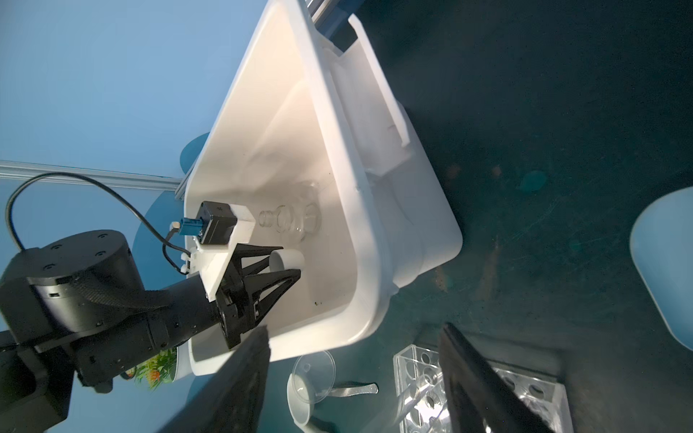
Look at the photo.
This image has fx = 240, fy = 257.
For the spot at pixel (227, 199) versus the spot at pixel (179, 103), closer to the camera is the spot at pixel (227, 199).
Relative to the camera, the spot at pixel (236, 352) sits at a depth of 77mm.
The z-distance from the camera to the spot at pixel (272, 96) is 268mm.
